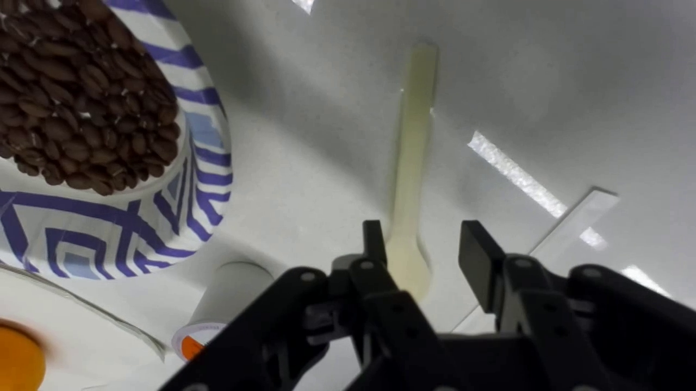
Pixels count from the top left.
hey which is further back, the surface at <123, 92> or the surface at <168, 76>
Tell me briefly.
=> Probably the surface at <123, 92>.
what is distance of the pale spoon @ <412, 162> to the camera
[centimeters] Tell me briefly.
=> Approximately 17.5cm.
